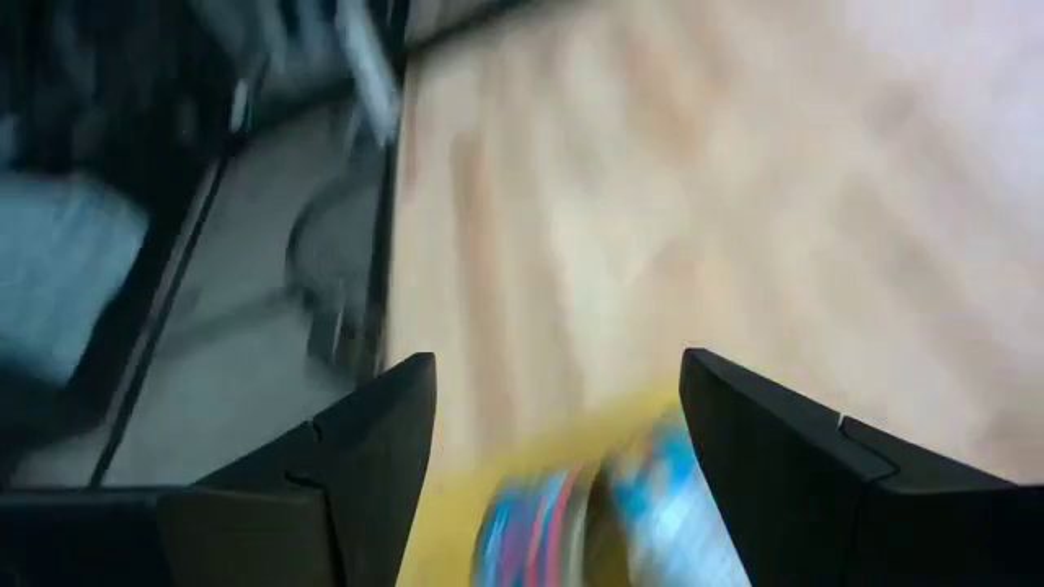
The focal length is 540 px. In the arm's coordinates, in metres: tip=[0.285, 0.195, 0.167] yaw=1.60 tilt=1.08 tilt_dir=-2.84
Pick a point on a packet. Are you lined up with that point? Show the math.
Packet: pixel (679, 519)
Where the gripper would land if it went straight down: (681, 501)
Offset right in the image ~ -0.002 m
Offset up in the image ~ -0.005 m
Image right, in the arm's axes = (cos(yaw), sin(yaw)) = (cos(1.60), sin(1.60)) = (-0.029, 1.000)
Image up, in the arm's axes = (-sin(yaw), cos(yaw)) = (-1.000, -0.029)
Move = offset right * image right + offset up * image up = -0.002 * (-0.029, 1.000) + (-0.005) * (-1.000, -0.029) = (0.005, -0.002) m
Target = tip + move = (0.285, 0.195) + (0.005, -0.002) = (0.290, 0.193) m
Distance to move = sqrt(0.005**2 + (-0.002)**2) = 0.005 m
Lined up (within 0.02 m)? 0.005 < 0.02, so yes
